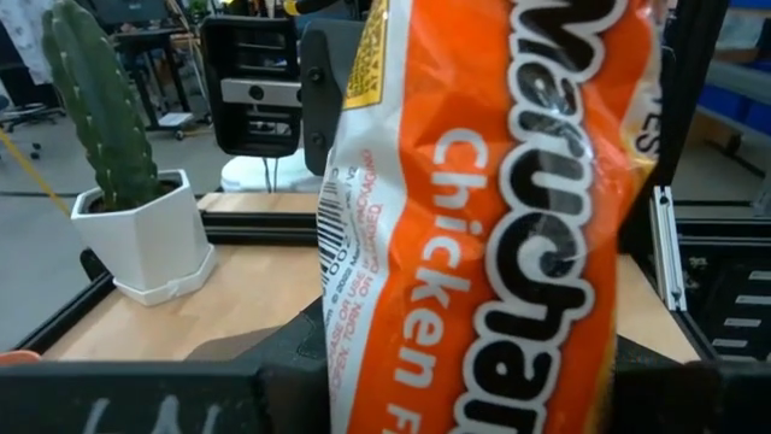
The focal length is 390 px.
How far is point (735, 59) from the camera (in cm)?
215.3
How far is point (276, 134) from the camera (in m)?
0.186
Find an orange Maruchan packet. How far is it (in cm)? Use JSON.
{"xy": [496, 148], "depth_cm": 5.7}
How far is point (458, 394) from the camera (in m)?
0.055
